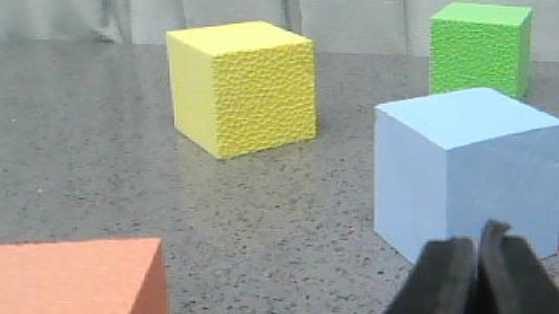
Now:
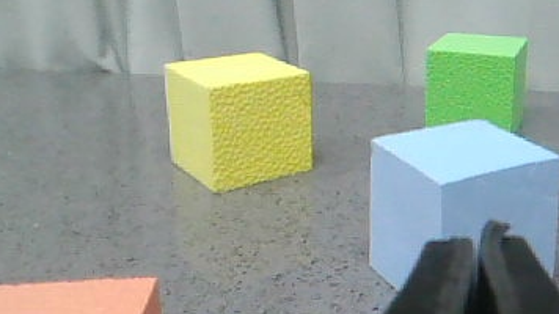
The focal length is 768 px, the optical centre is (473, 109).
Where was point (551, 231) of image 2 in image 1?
[557, 198]
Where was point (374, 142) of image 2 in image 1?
[378, 108]
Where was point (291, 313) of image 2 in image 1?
[296, 277]
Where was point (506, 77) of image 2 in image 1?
[511, 46]
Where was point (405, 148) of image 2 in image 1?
[410, 114]
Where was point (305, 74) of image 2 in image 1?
[308, 42]
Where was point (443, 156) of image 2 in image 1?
[448, 121]
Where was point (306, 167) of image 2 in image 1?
[311, 134]
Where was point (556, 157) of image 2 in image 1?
out of view
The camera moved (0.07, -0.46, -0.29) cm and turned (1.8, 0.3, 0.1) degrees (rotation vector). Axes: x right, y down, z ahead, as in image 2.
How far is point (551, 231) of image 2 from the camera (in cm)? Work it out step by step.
In image 1: (557, 198)
Lens distortion: small
With the camera's turn undone = (557, 198) rotated by (-1.8, -0.3, -0.1) degrees = (553, 222)
Disparity in y = 222 - 231 = -9 px, too small to triangulate
Depth by eye: about 32.6 cm
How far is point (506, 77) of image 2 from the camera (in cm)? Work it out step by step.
In image 1: (511, 46)
Lens distortion: small
With the camera's turn undone = (511, 46) rotated by (-1.8, -0.3, -0.1) degrees = (507, 70)
Disparity in y = 70 - 77 = -7 px, too small to triangulate
Depth by eye: about 50.5 cm
